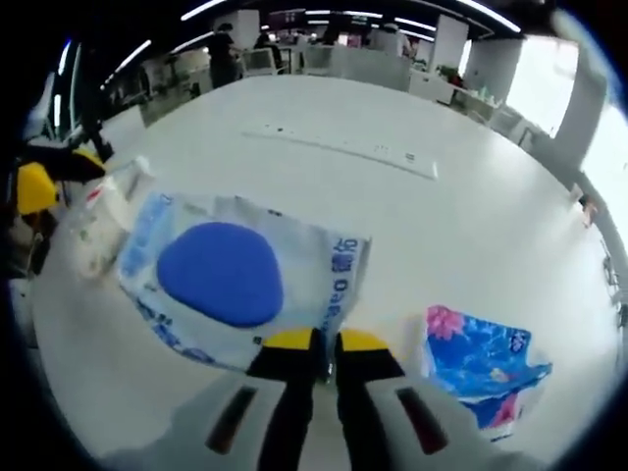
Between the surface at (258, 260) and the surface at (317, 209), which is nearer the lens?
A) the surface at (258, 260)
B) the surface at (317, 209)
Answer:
A
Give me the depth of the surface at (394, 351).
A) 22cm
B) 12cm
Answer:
B
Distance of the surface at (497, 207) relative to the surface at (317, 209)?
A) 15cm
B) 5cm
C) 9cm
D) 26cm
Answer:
D
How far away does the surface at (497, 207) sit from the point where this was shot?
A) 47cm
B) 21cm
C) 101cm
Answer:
B
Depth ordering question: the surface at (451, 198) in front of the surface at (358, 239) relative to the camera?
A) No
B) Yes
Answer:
A
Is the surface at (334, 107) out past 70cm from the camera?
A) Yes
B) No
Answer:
B
